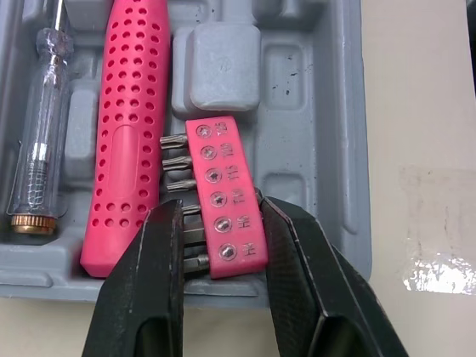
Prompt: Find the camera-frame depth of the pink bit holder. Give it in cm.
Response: approx. 9 cm

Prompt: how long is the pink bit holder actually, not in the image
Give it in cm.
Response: approx. 5 cm

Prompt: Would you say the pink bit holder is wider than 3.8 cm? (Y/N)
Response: N

